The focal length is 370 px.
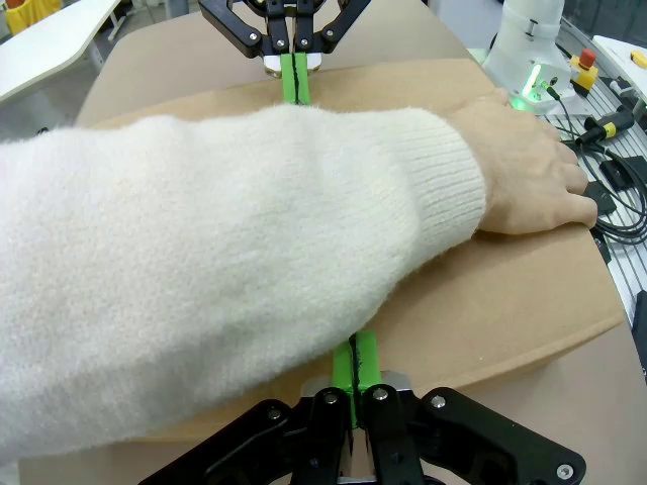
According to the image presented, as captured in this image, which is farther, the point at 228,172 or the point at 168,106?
the point at 168,106

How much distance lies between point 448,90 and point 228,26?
168 millimetres

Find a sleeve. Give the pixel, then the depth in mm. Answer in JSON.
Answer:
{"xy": [223, 274], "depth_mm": 92}

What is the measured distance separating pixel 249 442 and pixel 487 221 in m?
0.147

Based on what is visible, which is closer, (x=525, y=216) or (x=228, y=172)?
(x=228, y=172)

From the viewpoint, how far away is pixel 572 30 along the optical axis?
217.1 cm

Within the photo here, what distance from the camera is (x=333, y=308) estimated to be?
10.7cm

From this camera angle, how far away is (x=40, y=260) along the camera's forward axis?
72mm

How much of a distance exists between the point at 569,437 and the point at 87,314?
32.2 centimetres

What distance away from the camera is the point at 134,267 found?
0.083 metres

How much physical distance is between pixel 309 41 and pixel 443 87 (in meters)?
0.111

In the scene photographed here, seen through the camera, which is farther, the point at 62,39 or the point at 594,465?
the point at 62,39

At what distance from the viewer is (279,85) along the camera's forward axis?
0.267 meters

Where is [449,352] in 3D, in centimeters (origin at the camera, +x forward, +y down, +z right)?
(16.5, 5.1, 6.2)

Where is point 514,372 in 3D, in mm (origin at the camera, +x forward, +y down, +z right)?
(172, 68, 105)

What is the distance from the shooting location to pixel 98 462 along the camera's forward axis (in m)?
0.225

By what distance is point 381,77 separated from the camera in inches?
10.43

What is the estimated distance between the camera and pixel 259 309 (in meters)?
0.099
